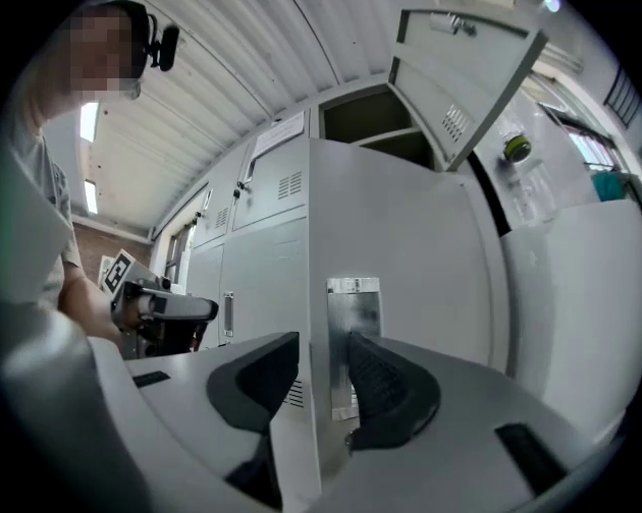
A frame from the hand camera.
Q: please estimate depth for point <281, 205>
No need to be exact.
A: The camera is separated from point <281, 205> by 346 millimeters.
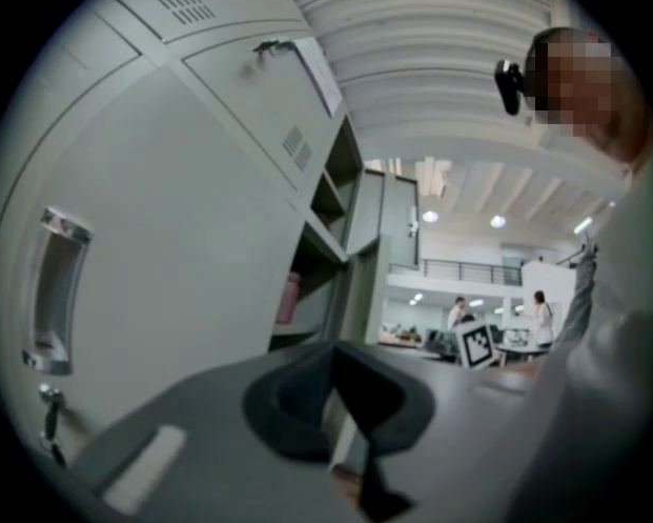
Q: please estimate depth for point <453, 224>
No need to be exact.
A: The camera is separated from point <453, 224> by 4923 millimeters.
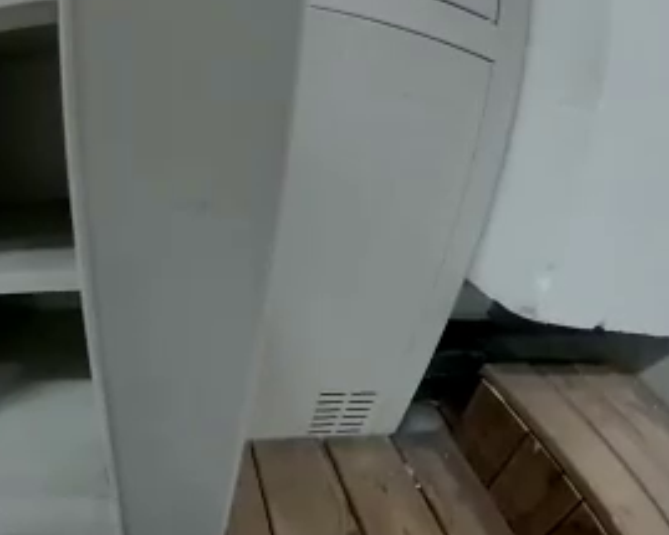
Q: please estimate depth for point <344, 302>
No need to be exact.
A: The camera is separated from point <344, 302> by 361 millimeters.
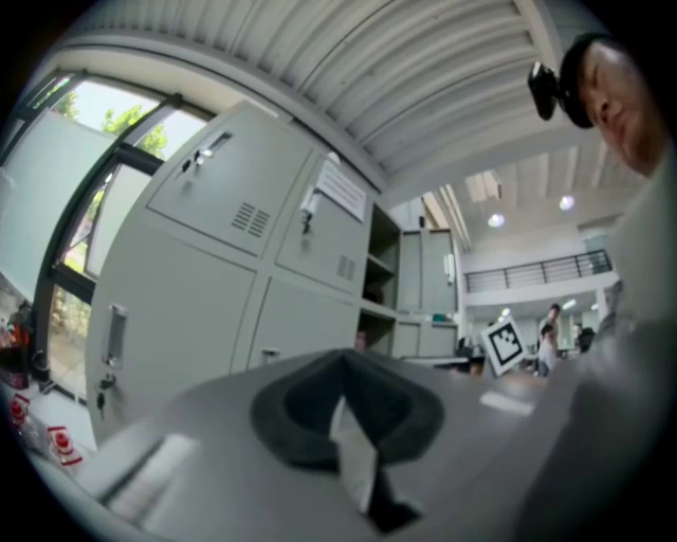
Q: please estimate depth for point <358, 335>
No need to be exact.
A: The camera is separated from point <358, 335> by 601 millimeters.
